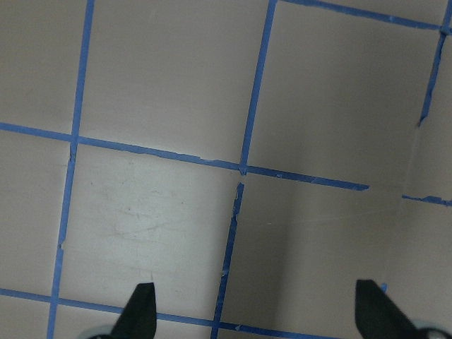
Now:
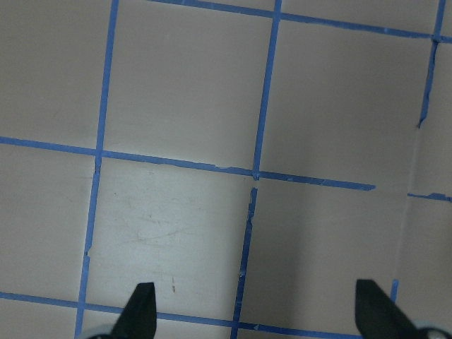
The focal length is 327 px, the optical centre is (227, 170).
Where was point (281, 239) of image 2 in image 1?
[267, 238]
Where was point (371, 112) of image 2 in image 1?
[370, 107]
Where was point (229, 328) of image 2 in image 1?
[210, 328]
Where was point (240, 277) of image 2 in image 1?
[222, 276]
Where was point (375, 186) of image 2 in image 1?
[368, 186]
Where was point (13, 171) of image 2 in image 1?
out of view
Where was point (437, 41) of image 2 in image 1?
[445, 33]
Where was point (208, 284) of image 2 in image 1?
[189, 282]
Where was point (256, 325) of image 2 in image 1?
[237, 326]
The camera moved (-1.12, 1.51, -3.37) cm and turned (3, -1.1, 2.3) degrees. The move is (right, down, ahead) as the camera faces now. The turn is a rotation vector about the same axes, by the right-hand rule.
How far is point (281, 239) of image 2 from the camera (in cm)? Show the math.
Match in image 1: (267, 238)
Lens distortion: small
With the camera's turn undone = (267, 238) rotated by (-3, 1.1, -2.3) degrees = (277, 254)
Disparity in y = 254 - 239 = 15 px
Pixels from centre = 254 - 170 = 84 px
Depth = (focal length × move down - pixels from centre × move ahead) / disparity = (327 × 1.51 - 84 × (-3.37)) / 15 = (493.77 - (-283.08)) / 15 = 776.85 / 15 = 51.8 cm
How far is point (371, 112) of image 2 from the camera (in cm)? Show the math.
Match in image 1: (370, 107)
Lens distortion: small
With the camera's turn undone = (370, 107) rotated by (-3, 1.1, -2.3) degrees = (374, 118)
Disparity in y = 118 - 112 = 6 px, too small to triangulate
Depth ≈ 50.0 cm
